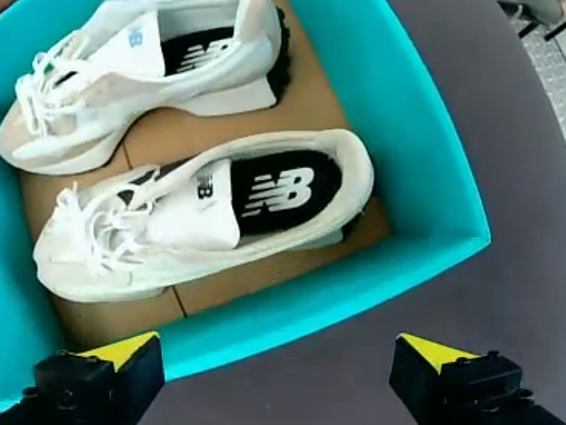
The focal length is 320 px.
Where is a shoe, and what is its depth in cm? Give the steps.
Pixel: (153, 228)
Endpoints: (187, 160), (219, 271)
Size in pixels = √((219 − 187)² + (271 − 160)²) = 116 px
Actual size ≈ 6.9 cm
Depth = focal length × actual size / size in pixels = 320 × 6.9 / 116 = 19.0 cm
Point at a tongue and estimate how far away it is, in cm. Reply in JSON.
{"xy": [193, 219], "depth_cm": 18.3}
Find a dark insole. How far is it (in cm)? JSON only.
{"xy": [282, 188], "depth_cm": 24.6}
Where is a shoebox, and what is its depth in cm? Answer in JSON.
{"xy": [166, 136], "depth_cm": 28.5}
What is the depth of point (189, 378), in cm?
28.8
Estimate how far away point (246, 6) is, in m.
0.17
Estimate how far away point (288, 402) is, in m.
0.29
